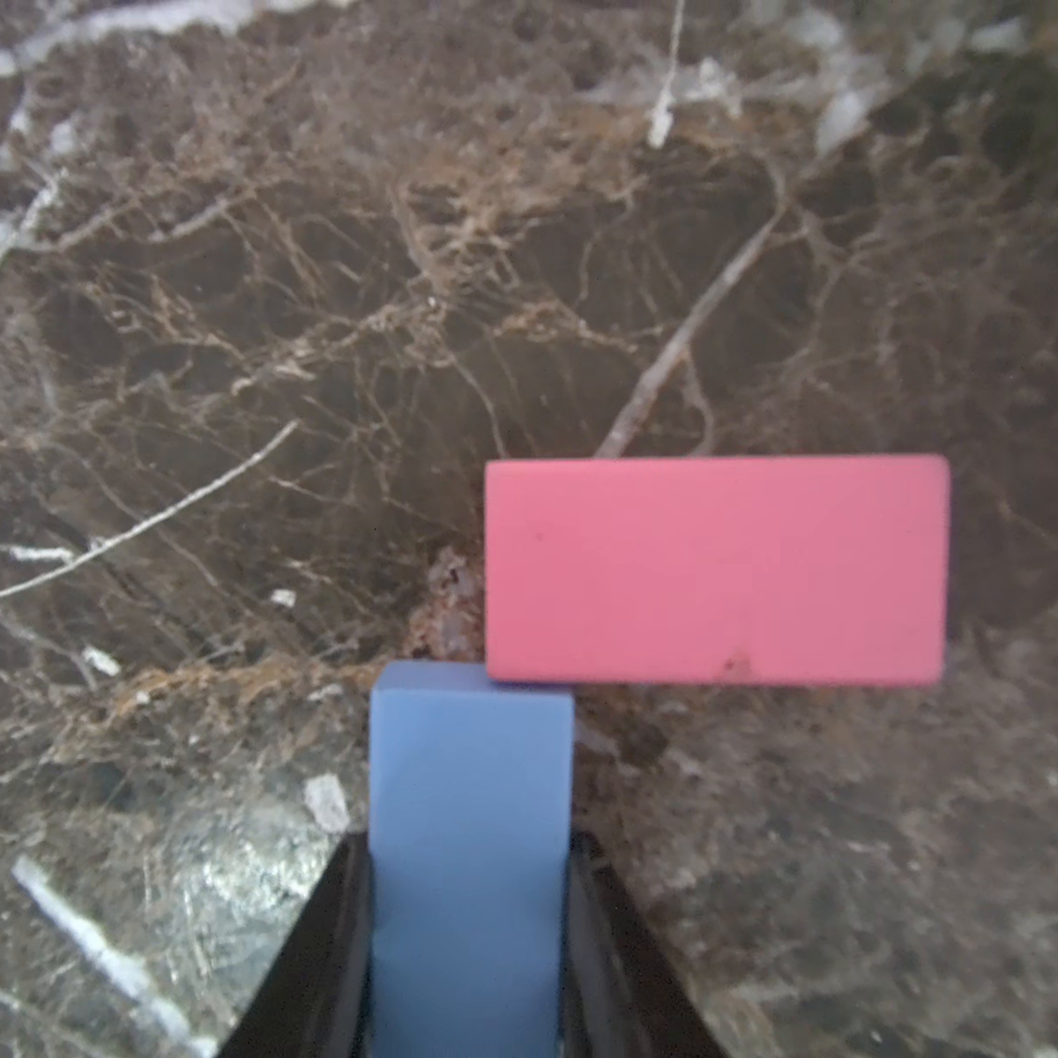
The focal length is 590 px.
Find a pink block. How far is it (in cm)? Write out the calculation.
Position in the image: (666, 570)
Endpoints: (486, 570), (946, 570)
Apparent size = 946 − 486 = 460 px
Physical size ≈ 6.0 cm
Depth = focal length × physical size ÷ apparent size = 590 × 6.0 ÷ 460 = 7.7 cm
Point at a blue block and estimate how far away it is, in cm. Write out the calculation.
Position in the image: (466, 740)
Endpoints: (372, 858), (565, 865)
Apparent size = √((565 − 372)² + (865 − 858)²) = 193 px
Physical size ≈ 2.7 cm
Depth = focal length × physical size ÷ apparent size = 590 × 2.7 ÷ 193 = 8.3 cm
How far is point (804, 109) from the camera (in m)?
0.090
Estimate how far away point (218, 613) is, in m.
0.101
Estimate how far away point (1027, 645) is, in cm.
9.2
